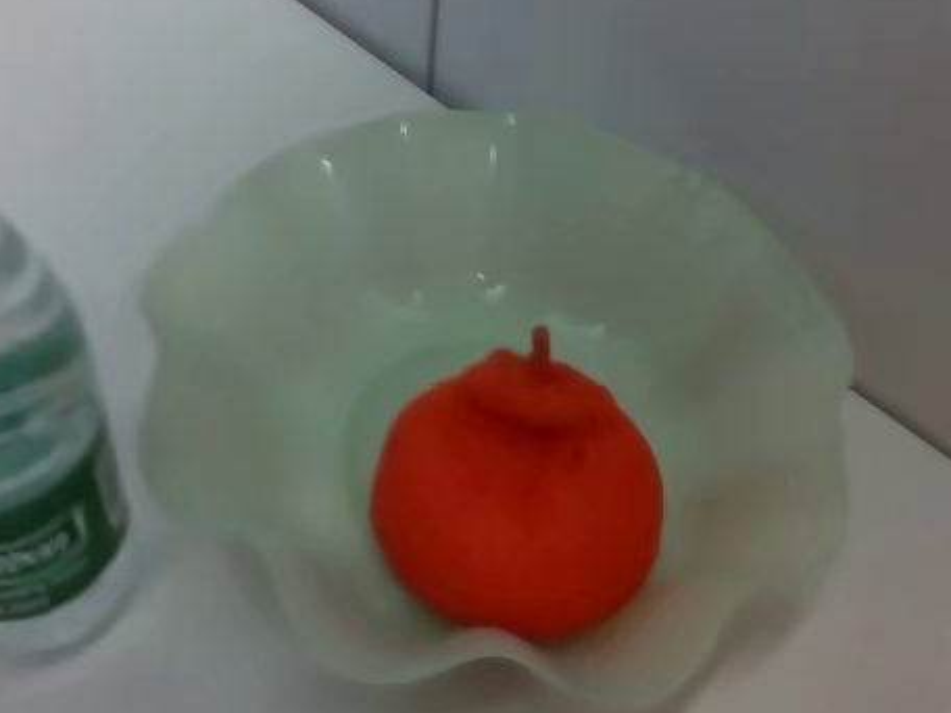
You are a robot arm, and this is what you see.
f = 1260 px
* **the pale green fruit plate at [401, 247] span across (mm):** 204
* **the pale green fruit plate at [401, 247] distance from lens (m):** 0.448
